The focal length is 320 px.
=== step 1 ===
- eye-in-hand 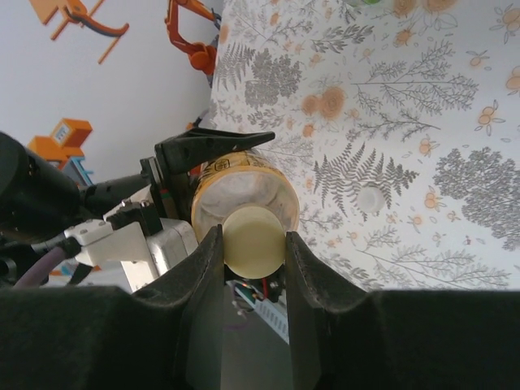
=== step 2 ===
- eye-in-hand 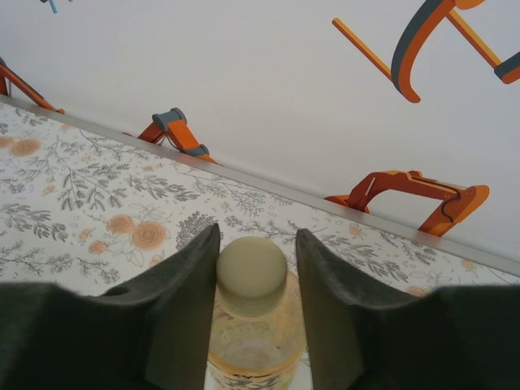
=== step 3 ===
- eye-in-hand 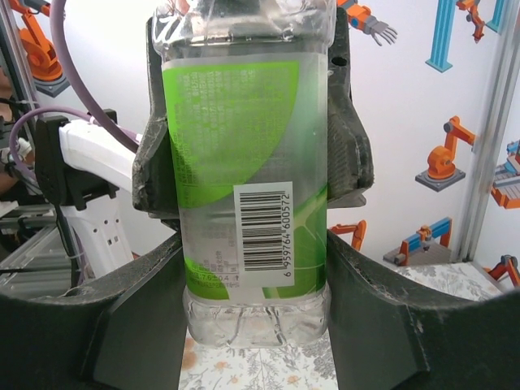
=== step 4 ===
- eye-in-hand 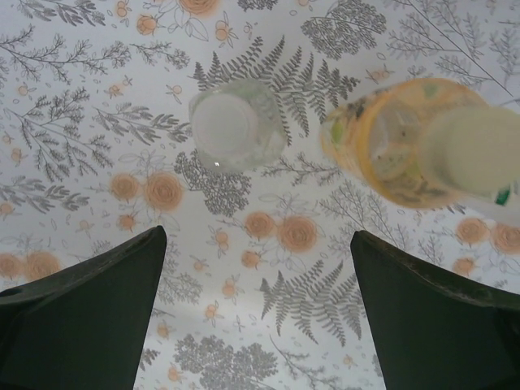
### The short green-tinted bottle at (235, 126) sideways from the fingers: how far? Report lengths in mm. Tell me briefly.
Estimate: 11 millimeters to the left.

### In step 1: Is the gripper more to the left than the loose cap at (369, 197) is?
yes

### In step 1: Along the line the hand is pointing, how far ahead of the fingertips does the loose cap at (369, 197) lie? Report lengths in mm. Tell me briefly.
177 millimeters more.

